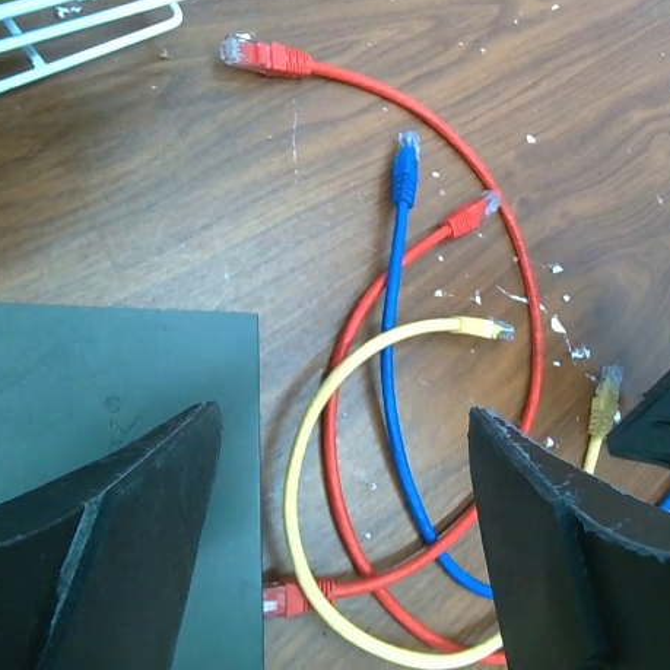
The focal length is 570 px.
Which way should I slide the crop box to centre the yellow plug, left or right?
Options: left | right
right
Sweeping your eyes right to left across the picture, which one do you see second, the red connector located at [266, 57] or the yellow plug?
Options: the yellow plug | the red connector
the red connector
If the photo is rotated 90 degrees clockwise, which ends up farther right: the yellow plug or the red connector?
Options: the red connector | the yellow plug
the red connector
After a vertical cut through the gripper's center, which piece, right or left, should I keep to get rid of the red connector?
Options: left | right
right
